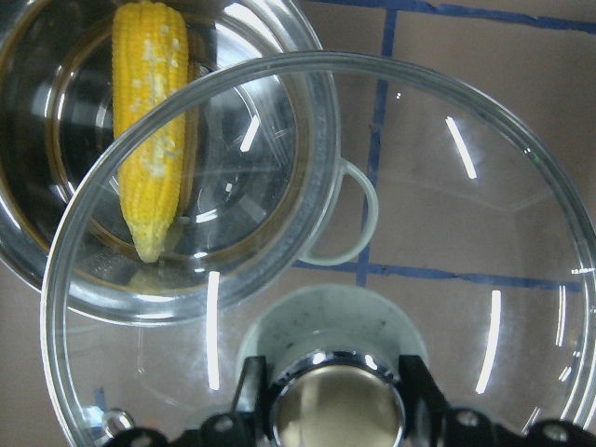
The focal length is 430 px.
Would you say pixel (483, 402) or pixel (37, 129) is farther from the camera?
pixel (483, 402)
How far does the camera sit from pixel (115, 418)? Report lengths in mm.
193
Pixel (554, 109) is how far from the camera? Report lengths in mm.
398
